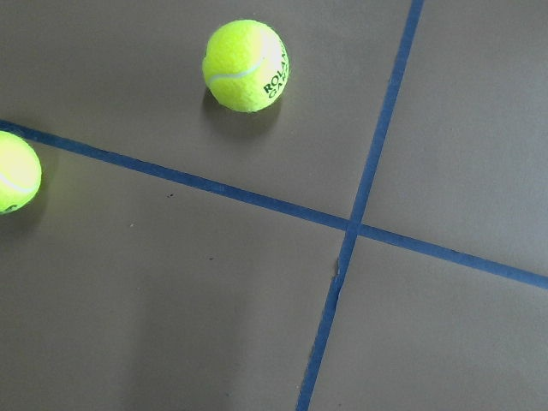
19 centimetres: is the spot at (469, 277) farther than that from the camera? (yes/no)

yes

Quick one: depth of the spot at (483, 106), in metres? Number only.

0.344

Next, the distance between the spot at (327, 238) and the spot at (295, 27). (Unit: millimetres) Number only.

187

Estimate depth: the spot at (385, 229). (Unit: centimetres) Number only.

34.0

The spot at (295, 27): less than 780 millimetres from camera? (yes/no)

yes

